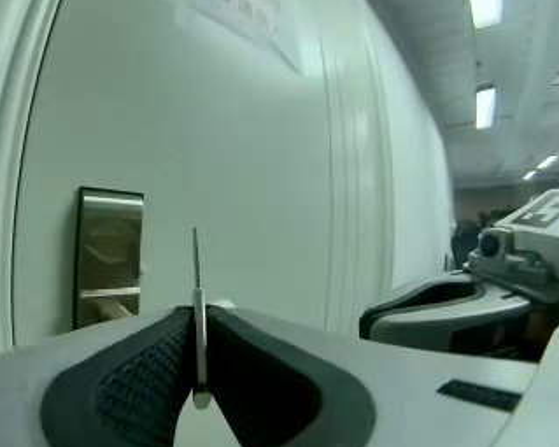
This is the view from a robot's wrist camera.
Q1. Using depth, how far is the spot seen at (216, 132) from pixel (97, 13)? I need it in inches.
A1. Best guess: 8.5 inches.

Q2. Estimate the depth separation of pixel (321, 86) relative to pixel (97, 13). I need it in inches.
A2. by 15.7 inches

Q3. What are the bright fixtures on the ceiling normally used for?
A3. They are normally used to light up the room.

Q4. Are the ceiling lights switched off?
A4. No, the ceiling lights are on.

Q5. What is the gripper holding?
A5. It is holding a thin, upright metal piece that looks like a key.

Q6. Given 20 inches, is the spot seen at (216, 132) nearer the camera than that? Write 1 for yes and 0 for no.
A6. 1

